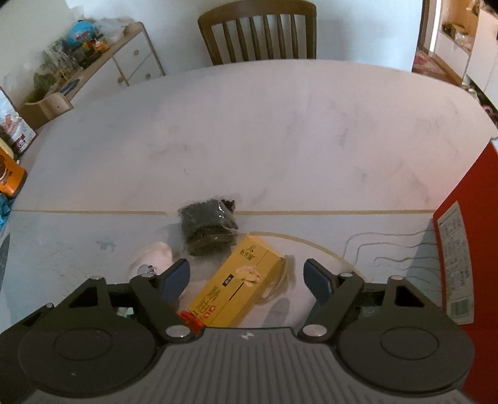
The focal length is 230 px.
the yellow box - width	36 mm
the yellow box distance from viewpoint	158 mm
